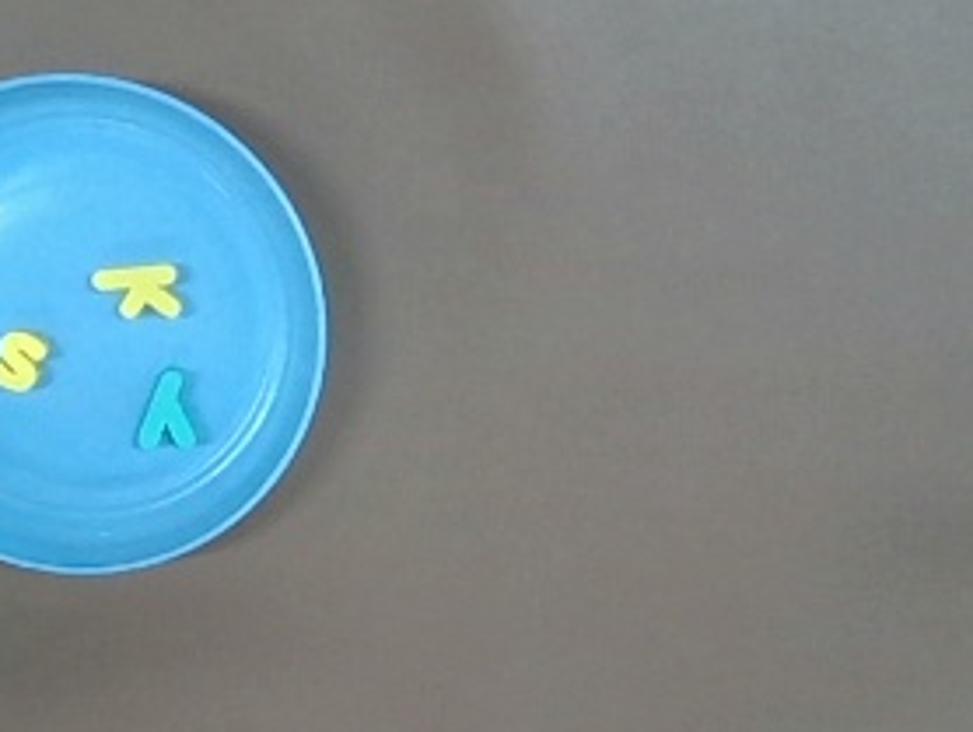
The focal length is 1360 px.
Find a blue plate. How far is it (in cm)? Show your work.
Location: (71, 306)
Edge pixels: (73, 75), (73, 572)
Apparent size = 572 - 75 = 497 px
Real size: about 19.9 cm
Distance from the camera = focal length * real size / apparent size = 1360 * 19.9 / 497 = 54.5 cm
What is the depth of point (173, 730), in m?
0.594
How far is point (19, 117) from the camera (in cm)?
53.1
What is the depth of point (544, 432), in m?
0.571
